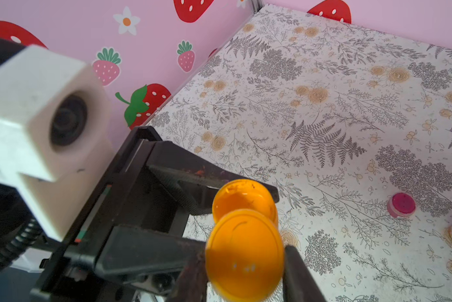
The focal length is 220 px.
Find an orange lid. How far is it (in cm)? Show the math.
Location: (244, 245)
Edges: (205, 257), (283, 257)
Apparent span = 283 − 205 = 78 px
Real span ≈ 3.0 cm
Distance = focal length × real span ÷ apparent span = 220 × 3.0 ÷ 78 = 8.5 cm
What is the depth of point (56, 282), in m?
0.089
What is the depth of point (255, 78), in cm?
61.2
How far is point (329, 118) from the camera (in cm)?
48.5
